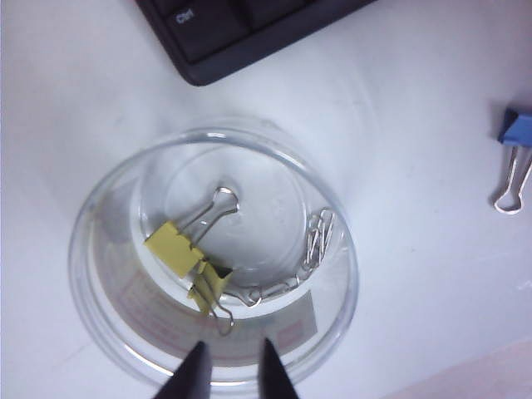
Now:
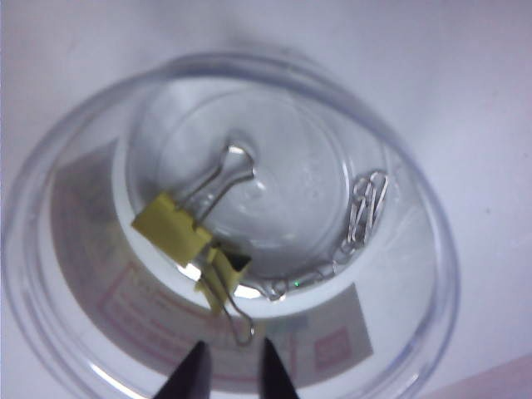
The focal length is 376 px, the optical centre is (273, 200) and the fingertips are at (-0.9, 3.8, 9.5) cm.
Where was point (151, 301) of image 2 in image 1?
[153, 300]
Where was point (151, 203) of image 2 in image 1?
[159, 228]
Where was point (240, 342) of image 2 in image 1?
[222, 333]
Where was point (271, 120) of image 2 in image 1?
[251, 169]
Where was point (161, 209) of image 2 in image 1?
[167, 233]
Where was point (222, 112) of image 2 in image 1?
[215, 161]
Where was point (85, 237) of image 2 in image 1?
[106, 250]
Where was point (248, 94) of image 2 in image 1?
[234, 149]
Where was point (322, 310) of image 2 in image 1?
[285, 311]
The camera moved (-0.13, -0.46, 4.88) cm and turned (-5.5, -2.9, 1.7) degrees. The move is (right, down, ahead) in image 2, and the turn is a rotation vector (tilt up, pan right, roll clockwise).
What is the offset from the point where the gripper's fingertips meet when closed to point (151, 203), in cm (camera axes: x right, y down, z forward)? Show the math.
In image 1: (159, 228)
Lens distortion: small
With the camera's turn undone = (159, 228) rotated by (5.5, 2.9, -1.7) degrees = (180, 195)
Disparity in x = 180 − 151 = 29 px
Pixels from centre = 180 − 273 = -93 px
Depth = (focal length × move right − pixels from centre × move ahead) ÷ disparity = (376 × (-0.13) − (-93) × 4.88) ÷ 29 = (-48.88 − (-453.84)) ÷ 29 = 404.96 ÷ 29 = 14.0 cm
Right of the camera = (x − centre x) × depth ÷ focal length = (151 − 273) × 14.0 ÷ 376 = -4.5 cm
Down from the camera = (y − centre y) × depth ÷ focal length = (203 − 200) × 14.0 ÷ 376 = 0.1 cm
From the fingertips = (right, down, depth) − fingertips = (-4.5, 0.1, 14.0) − (-0.9, 3.8, 9.5) = (-3.6, -3.7, 4.5) cm
If I closed now, would that point be between the fingertips? no
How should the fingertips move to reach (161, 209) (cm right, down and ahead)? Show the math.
In image 1: (167, 233)
Lens distortion: small
With the camera's turn undone = (167, 233) rotated by (5.5, 2.9, -1.7) degrees = (188, 199)
Disparity in x = 188 − 161 = 27 px
Pixels from centre = 188 − 273 = -85 px
Depth = (focal length × move right − pixels from centre × move ahead) ÷ disparity = (376 × (-0.13) − (-85) × 4.88) ÷ 27 = (-48.88 − (-414.8)) ÷ 27 = 365.92 ÷ 27 = 13.6 cm
Right of the camera = (x − centre x) × depth ÷ focal length = (161 − 273) × 13.6 ÷ 376 = -4.1 cm
Down from the camera = (y − centre y) × depth ÷ focal length = (209 − 200) × 13.6 ÷ 376 = 0.3 cm
From the fingertips = (right, down, depth) − fingertips = (-4.1, 0.3, 13.6) − (-0.9, 3.8, 9.5) = (-3.2, -3.5, 4.1) cm
If I closed now, would that point be between the fingertips? no
